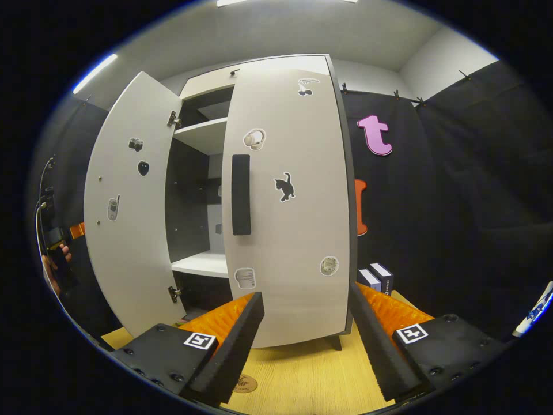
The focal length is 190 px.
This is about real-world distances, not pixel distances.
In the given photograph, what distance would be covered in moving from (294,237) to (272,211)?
7.8 cm

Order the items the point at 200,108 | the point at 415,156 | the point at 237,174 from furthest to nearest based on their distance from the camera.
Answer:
1. the point at 415,156
2. the point at 200,108
3. the point at 237,174

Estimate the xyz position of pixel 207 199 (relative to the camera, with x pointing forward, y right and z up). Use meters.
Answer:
(0.769, -0.303, 0.042)

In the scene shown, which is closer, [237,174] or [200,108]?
[237,174]

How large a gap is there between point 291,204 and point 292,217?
0.100 ft

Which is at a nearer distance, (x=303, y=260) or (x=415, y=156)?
(x=303, y=260)

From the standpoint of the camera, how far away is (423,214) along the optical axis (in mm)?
833

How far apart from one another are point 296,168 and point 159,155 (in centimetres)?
40.7

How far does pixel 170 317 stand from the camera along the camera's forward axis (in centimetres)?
42.1

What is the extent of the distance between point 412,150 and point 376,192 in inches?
17.15

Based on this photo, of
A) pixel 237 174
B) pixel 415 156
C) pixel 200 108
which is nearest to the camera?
pixel 237 174

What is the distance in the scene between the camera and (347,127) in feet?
1.309

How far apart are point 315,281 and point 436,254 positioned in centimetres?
100.3

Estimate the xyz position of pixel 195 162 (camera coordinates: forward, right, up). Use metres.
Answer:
(0.653, -0.320, 0.199)

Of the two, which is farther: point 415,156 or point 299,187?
point 415,156

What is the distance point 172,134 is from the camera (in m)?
0.484

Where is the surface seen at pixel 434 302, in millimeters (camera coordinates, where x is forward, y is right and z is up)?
(721, 1025, -723)

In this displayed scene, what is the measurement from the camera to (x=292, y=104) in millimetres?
403

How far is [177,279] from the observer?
0.524 m

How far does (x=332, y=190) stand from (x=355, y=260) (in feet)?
0.640

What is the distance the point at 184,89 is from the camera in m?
0.475

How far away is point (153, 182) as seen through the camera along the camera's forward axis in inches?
17.30

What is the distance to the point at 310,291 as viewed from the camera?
0.384 metres
